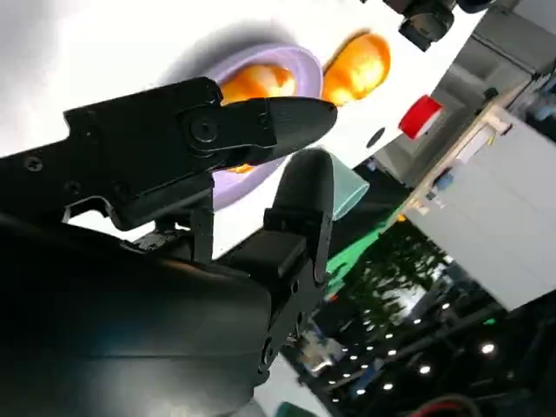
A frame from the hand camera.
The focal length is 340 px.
Can you tell how far point column 500, row 274 is from the camera?
2.60 m

How far apart are point column 376, row 201 and point column 473, row 101 in real space, point to point?
1.31 m

ok so point column 378, row 90 and point column 473, row 101, which one is further away from the camera in this shot
Point column 473, row 101

